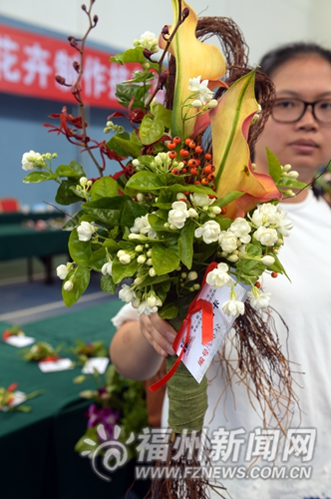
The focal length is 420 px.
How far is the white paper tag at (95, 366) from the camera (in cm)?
146.5
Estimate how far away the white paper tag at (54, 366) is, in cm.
144.4
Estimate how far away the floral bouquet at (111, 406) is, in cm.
128.6
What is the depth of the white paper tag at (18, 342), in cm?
162.3
